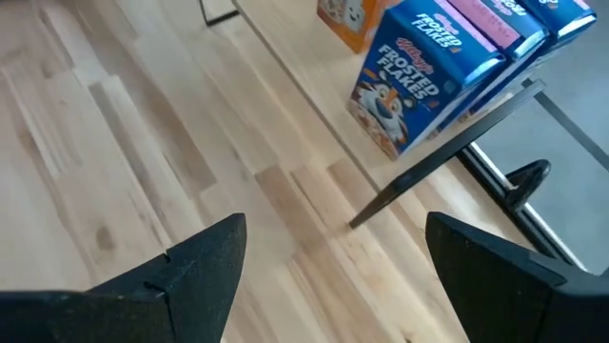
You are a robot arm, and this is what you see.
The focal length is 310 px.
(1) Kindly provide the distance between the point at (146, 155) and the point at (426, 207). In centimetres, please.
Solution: 40.0 centimetres
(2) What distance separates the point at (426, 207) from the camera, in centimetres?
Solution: 44.1 centimetres
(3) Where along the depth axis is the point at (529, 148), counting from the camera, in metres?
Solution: 1.509 metres
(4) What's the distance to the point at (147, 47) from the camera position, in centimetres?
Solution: 48.5 centimetres
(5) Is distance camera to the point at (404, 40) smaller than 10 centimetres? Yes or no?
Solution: no
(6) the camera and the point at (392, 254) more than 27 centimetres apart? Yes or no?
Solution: yes
